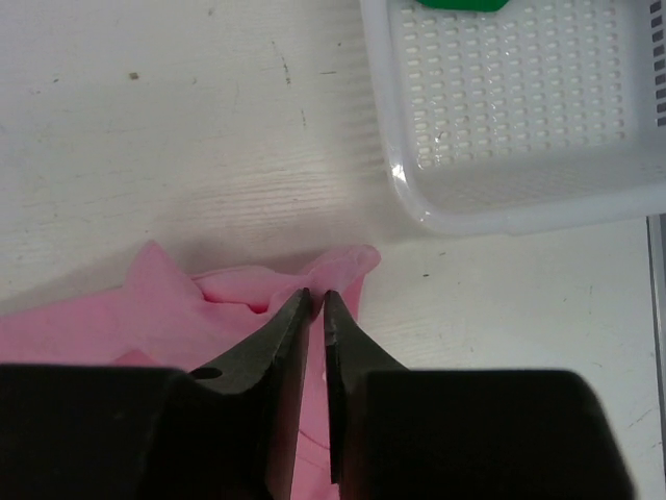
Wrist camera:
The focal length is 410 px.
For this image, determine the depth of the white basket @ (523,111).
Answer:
I'd estimate 31.8 cm.
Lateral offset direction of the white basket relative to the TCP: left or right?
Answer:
Confirmed: right.
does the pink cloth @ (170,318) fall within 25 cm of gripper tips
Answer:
yes
